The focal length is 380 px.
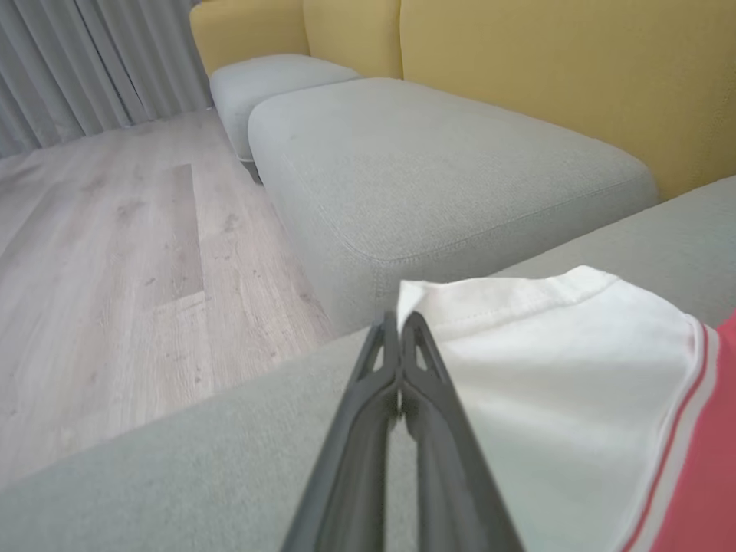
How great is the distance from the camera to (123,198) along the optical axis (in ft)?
5.641

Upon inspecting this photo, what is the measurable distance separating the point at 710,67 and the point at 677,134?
103 mm

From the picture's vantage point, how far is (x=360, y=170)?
64.7 centimetres

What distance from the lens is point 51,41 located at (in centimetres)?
254.2

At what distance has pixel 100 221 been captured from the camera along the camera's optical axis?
155.8cm

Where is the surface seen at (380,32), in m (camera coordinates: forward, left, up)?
(1.433, -0.048, 0.918)

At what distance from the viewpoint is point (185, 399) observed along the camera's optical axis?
0.768 meters

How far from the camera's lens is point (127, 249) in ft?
4.338

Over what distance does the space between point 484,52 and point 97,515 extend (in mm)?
1135

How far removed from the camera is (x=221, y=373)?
0.814 meters

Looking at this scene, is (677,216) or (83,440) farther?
(83,440)

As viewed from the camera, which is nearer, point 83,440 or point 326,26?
point 83,440

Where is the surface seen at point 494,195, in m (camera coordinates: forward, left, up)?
(0.532, -0.182, 0.117)

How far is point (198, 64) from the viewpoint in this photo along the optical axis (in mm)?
2903

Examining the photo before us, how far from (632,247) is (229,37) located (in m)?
2.516

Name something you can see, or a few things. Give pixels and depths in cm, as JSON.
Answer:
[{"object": "yellow backrest", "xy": [598, 76], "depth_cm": 68.3}]

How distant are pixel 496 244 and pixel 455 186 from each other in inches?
4.44

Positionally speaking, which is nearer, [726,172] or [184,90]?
[726,172]
